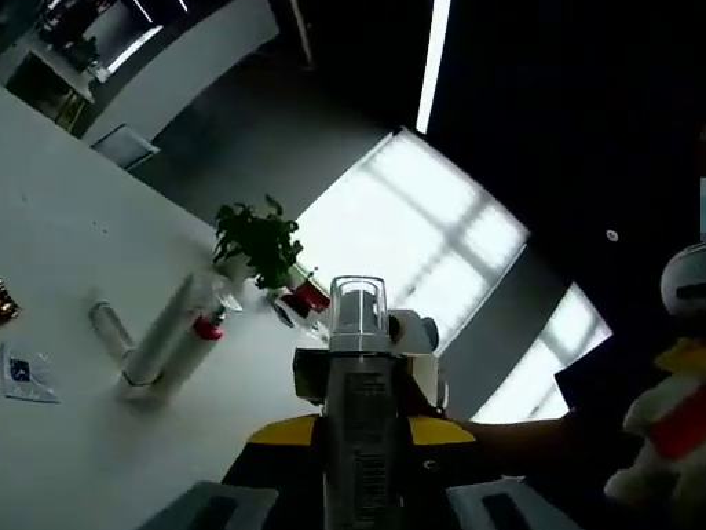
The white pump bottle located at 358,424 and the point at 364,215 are 270.0 cm apart.
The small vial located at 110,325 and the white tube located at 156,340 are 12.2 cm apart.
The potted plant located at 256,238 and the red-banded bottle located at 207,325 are 75.9 cm apart.
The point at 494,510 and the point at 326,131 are 320.2 cm apart.
